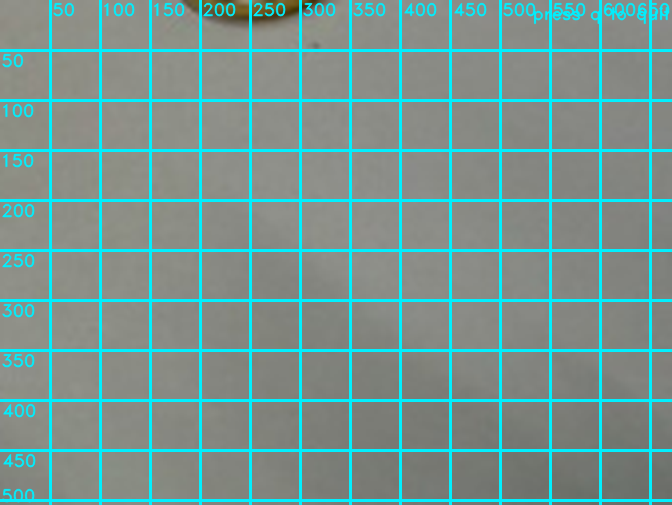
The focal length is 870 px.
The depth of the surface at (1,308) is 0.153m.
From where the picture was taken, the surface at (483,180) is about 0.155m away.
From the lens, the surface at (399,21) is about 0.176m away.
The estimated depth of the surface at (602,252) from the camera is 0.146m.
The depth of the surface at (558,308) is 0.142m.
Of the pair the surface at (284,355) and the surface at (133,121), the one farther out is the surface at (133,121).
